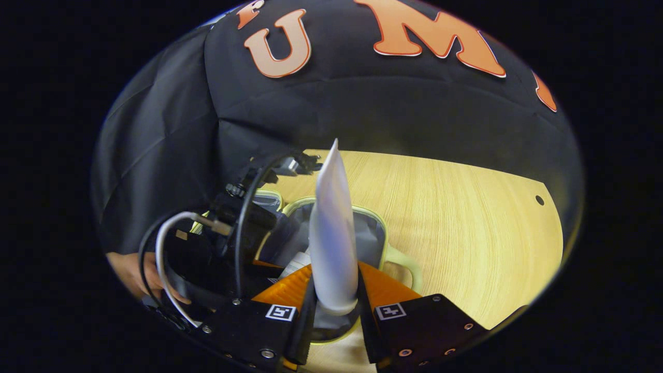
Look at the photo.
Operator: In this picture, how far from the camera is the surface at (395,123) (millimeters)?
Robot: 434 millimeters
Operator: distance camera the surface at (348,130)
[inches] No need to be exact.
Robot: 20 inches
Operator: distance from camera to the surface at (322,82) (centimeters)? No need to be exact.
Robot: 39 centimeters
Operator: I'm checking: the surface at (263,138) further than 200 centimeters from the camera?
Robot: no
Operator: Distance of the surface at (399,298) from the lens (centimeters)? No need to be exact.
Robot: 7 centimeters
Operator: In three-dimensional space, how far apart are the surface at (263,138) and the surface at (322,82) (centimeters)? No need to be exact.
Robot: 35 centimeters
